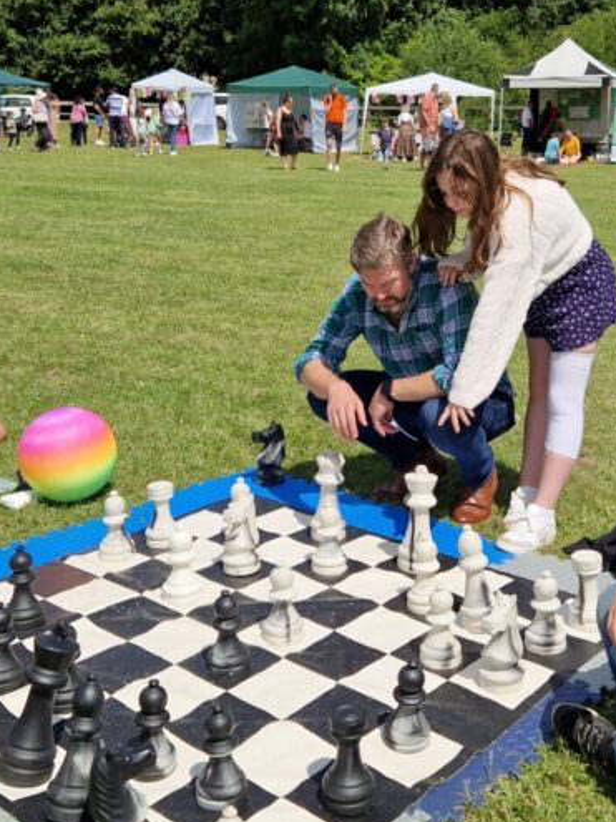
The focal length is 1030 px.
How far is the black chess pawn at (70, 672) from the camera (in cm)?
280.5
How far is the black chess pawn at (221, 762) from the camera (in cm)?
243.6
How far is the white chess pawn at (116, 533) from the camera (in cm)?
377.9
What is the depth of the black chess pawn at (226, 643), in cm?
304.9
